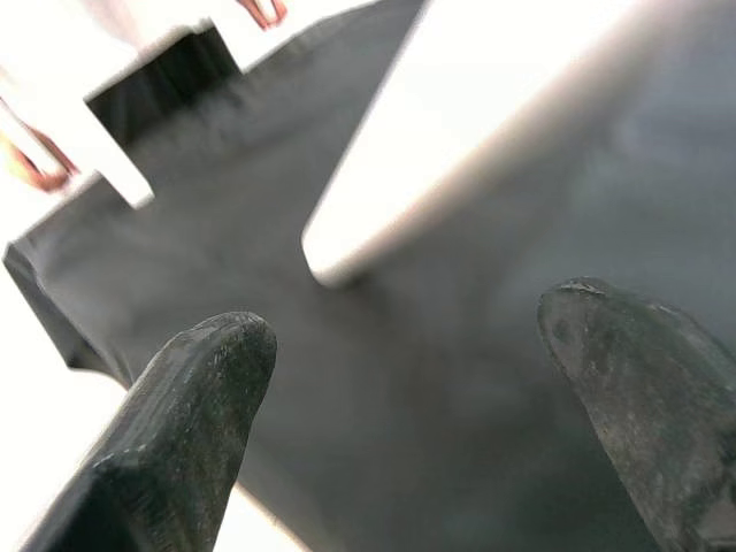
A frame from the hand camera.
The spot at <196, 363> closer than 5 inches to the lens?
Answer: yep
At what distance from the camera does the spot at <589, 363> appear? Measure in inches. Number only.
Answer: 3.4
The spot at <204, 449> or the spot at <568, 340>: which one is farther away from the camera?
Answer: spot at <568, 340>
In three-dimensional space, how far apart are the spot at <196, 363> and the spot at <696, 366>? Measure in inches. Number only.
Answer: 2.9
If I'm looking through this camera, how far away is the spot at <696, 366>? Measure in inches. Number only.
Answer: 2.5
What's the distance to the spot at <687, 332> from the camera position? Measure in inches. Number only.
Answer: 2.7
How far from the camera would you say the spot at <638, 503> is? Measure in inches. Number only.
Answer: 3.0
